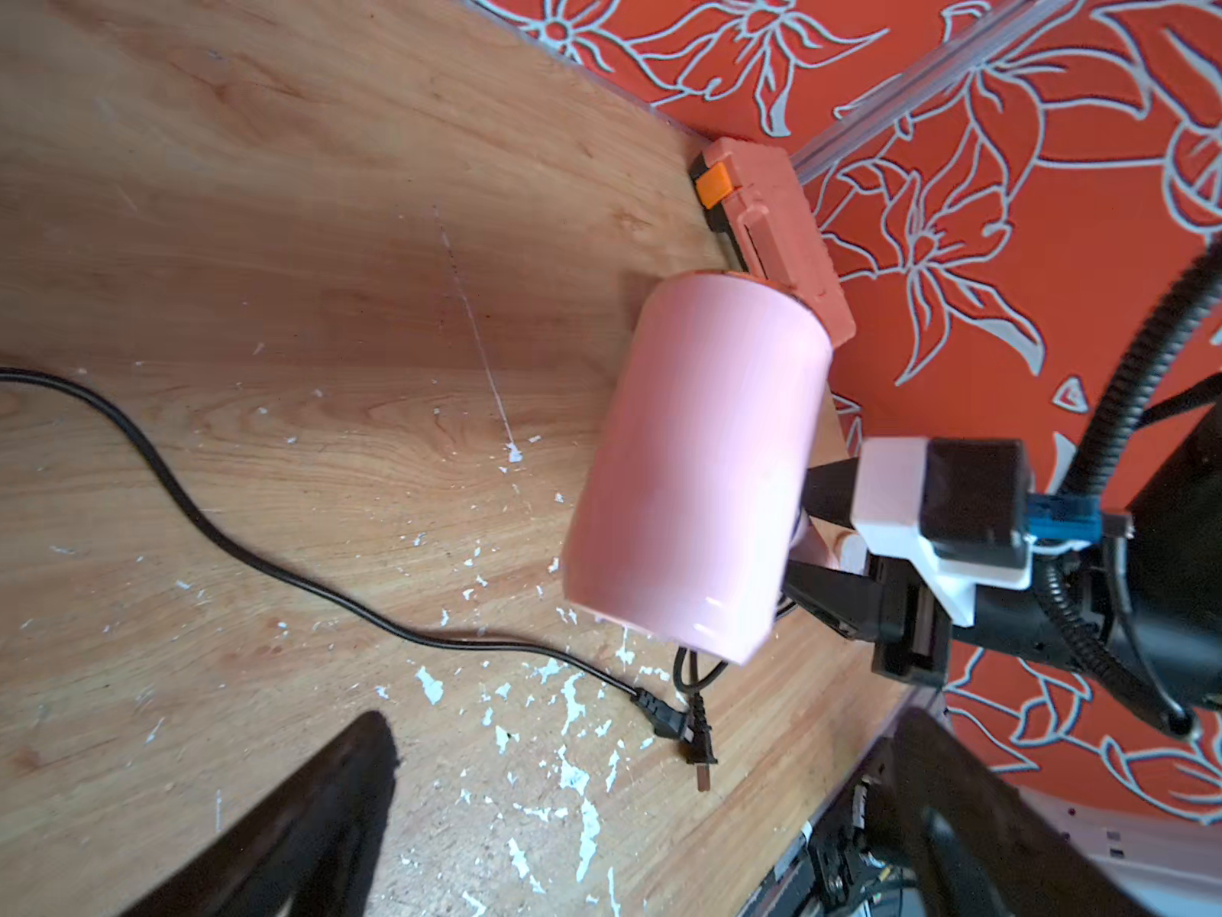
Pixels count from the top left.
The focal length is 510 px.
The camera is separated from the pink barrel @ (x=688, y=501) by 157 millimetres.
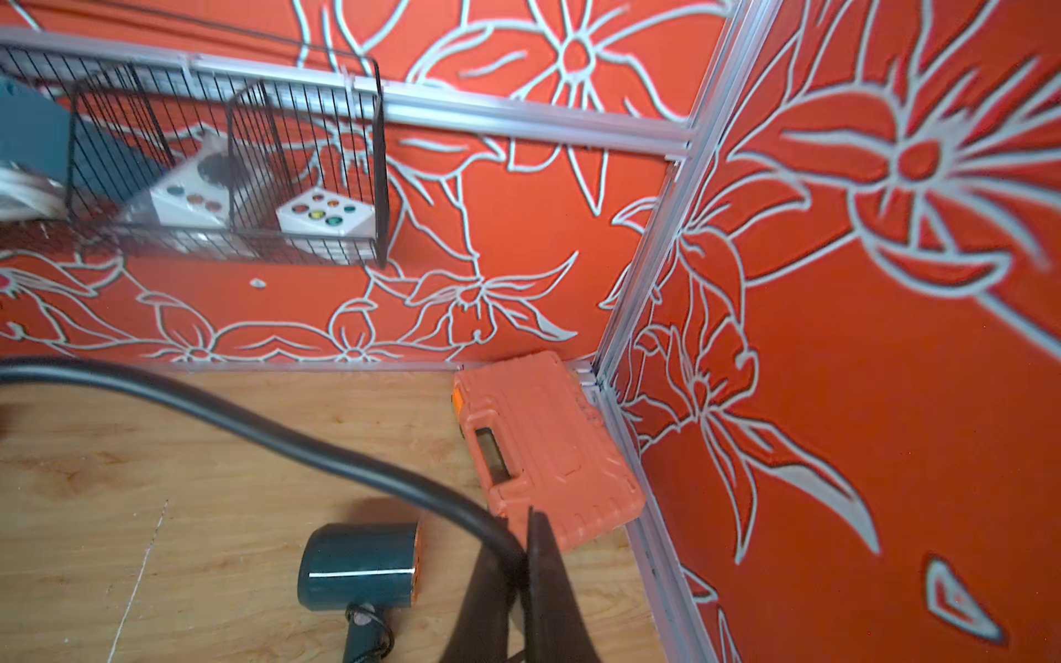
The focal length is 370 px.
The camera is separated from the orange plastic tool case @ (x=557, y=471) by 484 millimetres.
